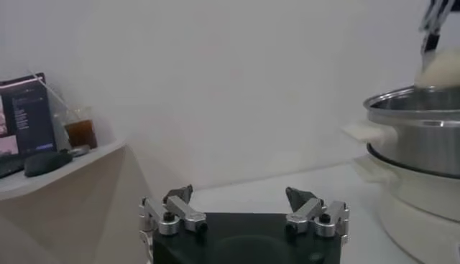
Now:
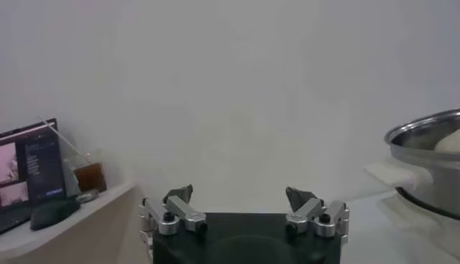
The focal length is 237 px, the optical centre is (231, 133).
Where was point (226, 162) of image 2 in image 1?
[215, 125]
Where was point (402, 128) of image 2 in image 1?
[380, 97]
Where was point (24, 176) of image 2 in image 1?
[12, 129]
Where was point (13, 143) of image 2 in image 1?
[0, 96]
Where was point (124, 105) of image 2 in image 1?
[115, 63]
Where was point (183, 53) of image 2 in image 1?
[177, 12]
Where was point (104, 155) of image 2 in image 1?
[94, 113]
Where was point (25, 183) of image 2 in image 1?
[14, 137]
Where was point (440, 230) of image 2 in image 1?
[397, 181]
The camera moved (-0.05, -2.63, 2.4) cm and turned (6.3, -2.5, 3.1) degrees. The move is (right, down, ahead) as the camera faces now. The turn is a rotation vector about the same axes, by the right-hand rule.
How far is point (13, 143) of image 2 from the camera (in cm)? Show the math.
Same point in image 1: (0, 96)
Lens distortion: small
Without the rotation = (0, 96) rotated by (-6.3, 2.5, -3.1) degrees = (20, 135)
Disparity in y = 135 − 143 = -8 px, too small to triangulate
Estimated depth ≈ 73.0 cm
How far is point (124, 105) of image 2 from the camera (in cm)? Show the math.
Same point in image 1: (115, 63)
Lens distortion: small
Without the rotation = (115, 63) rotated by (-6.3, 2.5, -3.1) degrees = (127, 97)
Disparity in y = 97 − 105 = -8 px, too small to triangulate
Estimated depth ≈ 70.7 cm
